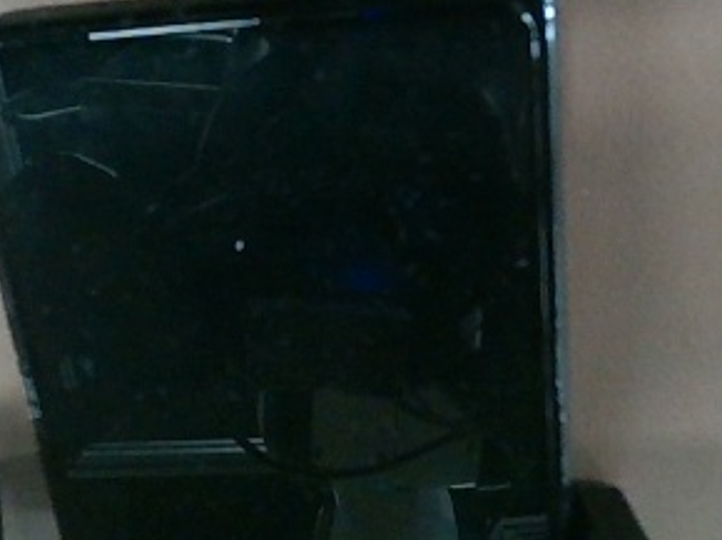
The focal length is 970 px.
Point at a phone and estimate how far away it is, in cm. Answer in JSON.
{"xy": [270, 202], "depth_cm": 11.4}
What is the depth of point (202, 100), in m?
0.111
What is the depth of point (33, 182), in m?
0.114
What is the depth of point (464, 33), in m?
0.107
